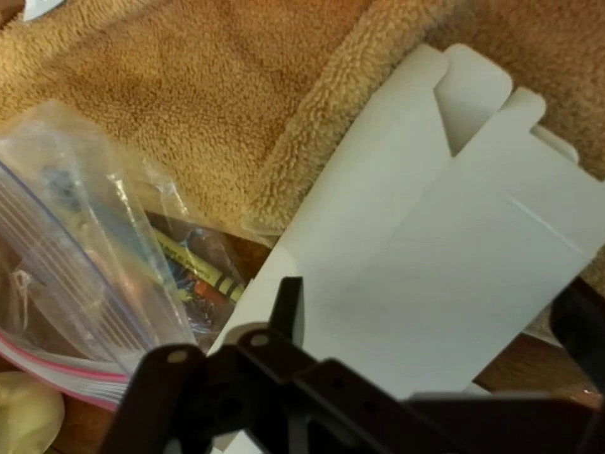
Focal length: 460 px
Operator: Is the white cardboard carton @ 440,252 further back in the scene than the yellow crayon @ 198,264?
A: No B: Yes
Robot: A
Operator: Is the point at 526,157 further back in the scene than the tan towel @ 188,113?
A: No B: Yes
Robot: A
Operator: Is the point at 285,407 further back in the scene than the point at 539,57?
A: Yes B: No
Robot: B
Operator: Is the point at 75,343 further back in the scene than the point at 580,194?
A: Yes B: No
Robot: A
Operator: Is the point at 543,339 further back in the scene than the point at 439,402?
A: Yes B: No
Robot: A
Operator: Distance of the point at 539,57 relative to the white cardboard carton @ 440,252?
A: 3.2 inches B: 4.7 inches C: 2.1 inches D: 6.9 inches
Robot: A
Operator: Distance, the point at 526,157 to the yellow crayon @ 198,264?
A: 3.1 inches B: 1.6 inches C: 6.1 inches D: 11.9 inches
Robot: C
